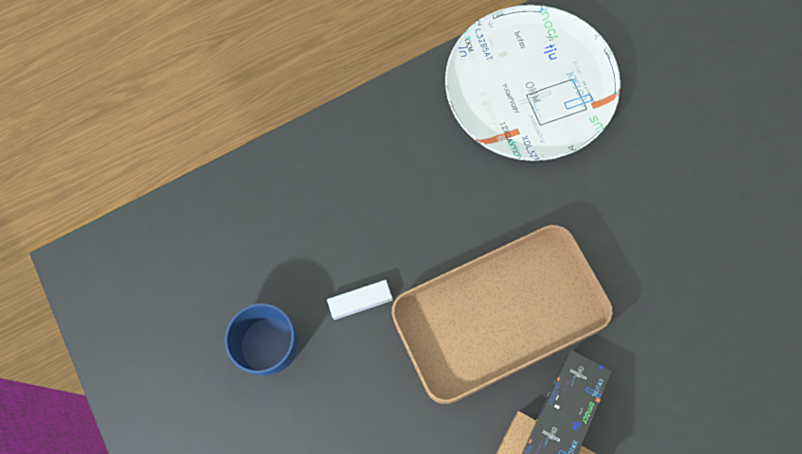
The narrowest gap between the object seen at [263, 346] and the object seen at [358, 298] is 1.5 inches.
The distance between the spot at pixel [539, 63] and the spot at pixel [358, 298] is 13.2 inches.
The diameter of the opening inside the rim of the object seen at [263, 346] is 2.5 inches.
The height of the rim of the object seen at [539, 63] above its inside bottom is 0.5 inches.
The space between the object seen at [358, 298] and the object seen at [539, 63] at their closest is 7.1 inches.
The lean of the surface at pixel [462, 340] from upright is 90 degrees.
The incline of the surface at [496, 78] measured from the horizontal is 0 degrees.
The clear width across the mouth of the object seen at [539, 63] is 7.4 inches.
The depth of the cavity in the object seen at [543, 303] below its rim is 0.9 inches.
